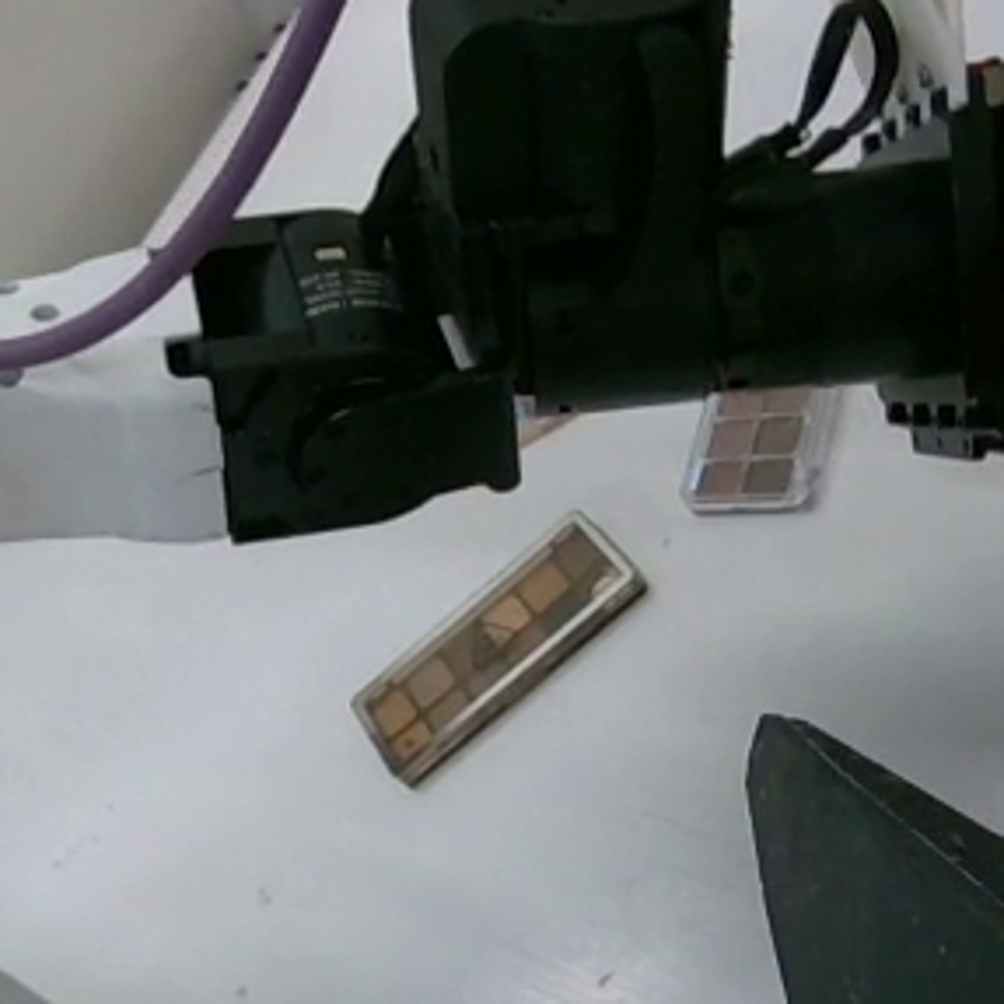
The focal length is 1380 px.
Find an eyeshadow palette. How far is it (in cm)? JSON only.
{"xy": [540, 613], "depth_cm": 56.8}
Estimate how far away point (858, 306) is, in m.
0.328
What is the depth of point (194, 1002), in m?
0.570
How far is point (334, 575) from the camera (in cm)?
65.4
